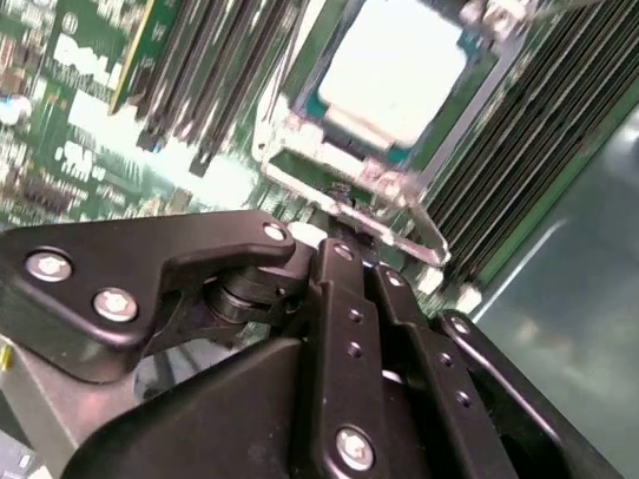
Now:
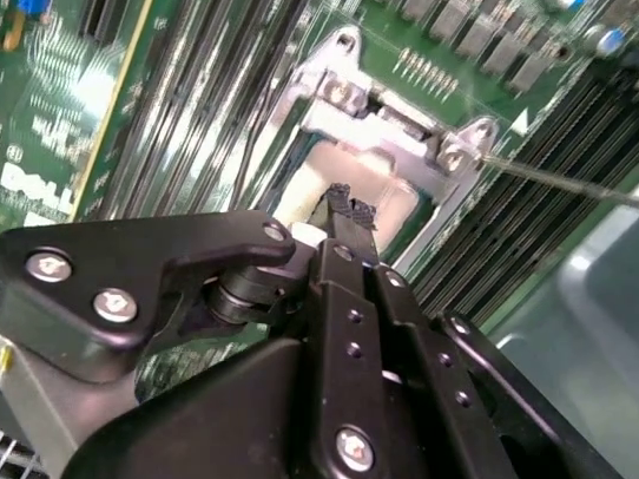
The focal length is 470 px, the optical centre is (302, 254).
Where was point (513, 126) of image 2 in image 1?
out of view
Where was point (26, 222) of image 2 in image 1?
[75, 102]
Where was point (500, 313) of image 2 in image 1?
[545, 202]
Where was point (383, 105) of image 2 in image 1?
out of view
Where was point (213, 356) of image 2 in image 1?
hidden
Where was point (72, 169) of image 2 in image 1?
[124, 41]
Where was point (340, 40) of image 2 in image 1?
out of view
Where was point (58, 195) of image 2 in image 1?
[108, 70]
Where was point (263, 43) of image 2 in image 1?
out of view
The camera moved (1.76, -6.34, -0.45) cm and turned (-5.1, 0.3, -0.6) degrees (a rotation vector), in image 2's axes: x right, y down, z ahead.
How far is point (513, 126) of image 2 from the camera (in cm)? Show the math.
Match in image 1: out of view, so can't triangulate
Estimated depth ≈ 15.9 cm
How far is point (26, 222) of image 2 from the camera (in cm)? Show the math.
Match in image 1: (75, 102)
Lens distortion: small
With the camera's turn undone = (75, 102) rotated by (5.1, -0.3, 0.6) degrees = (66, 51)
Shift in y = 51 − 222 = -171 px
Pixels from centre = 51 − 254 = -203 px
Depth = (focal length × move down − pixels from centre × move ahead) / shift = (470 × (-6.34) − (-203) × (-0.45)) / (-171) = (-2979.8 − 91.35) / (-171) = -3071.15 / (-171) = 18.0 cm
